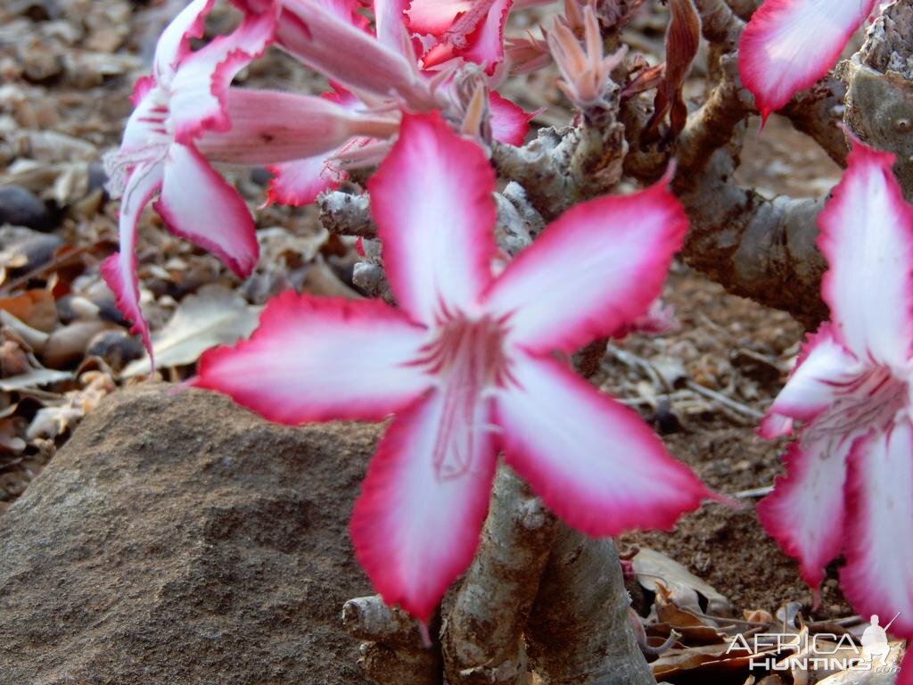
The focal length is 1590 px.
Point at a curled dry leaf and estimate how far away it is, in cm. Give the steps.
Pixel: (198, 329)
Opposite edges: (121, 375), (245, 301)
Apparent span = sqrt((245 - 121)^2 + (375 - 301)^2) = 144 px
True span: about 3.5 cm
Distance from the camera = focal length * true span / apparent span = 1590 * 3.5 / 144 = 38.6 cm
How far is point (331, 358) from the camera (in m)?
0.182
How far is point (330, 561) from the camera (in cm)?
28.0
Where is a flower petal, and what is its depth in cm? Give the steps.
Pixel: (321, 360)
Opposite edges: (199, 368), (416, 355)
Apparent span = sqrt((416 - 199)^2 + (368 - 355)^2) = 217 px
True span: about 2.5 cm
Distance from the camera = focal length * true span / apparent span = 1590 * 2.5 / 217 = 18.3 cm
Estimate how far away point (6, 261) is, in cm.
40.1
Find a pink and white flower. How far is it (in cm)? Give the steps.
Pixel: (471, 366)
Opposite edges: (357, 556), (603, 197)
Apparent span = sqrt((603 - 357)^2 + (556 - 197)^2) = 435 px
True span: about 4.9 cm
Distance from the camera = focal length * true span / apparent span = 1590 * 4.9 / 435 = 17.9 cm
